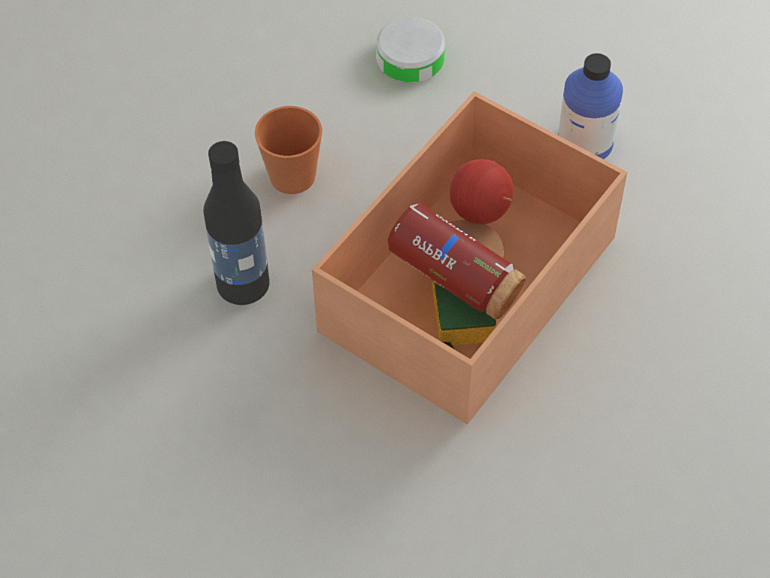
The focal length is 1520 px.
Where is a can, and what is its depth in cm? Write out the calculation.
Position in the image: (410, 50)
Endpoints: (376, 50), (444, 50)
Span in pixels = 444 − 376 = 68 px
Actual span ≈ 8.4 cm
Depth = focal length × actual span / span in pixels = 1520 × 8.4 / 68 = 187.8 cm
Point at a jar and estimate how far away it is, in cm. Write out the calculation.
Position in the image: (456, 260)
Endpoints: (396, 221), (514, 300)
Span in pixels = √((514 − 396)² + (300 − 221)²) = 142 px
Actual span ≈ 14.9 cm
Depth = focal length × actual span / span in pixels = 1520 × 14.9 / 142 = 159.5 cm
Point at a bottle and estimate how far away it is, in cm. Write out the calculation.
Position in the image: (234, 230)
Endpoints: (206, 226), (261, 218)
Span in pixels = √((261 − 206)² + (226 − 218)²) = 56 px
Actual span ≈ 5.8 cm
Depth = focal length × actual span / span in pixels = 1520 × 5.8 / 56 = 157.4 cm
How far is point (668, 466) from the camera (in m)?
1.58
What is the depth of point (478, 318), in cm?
163.2
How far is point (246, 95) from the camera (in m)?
1.87
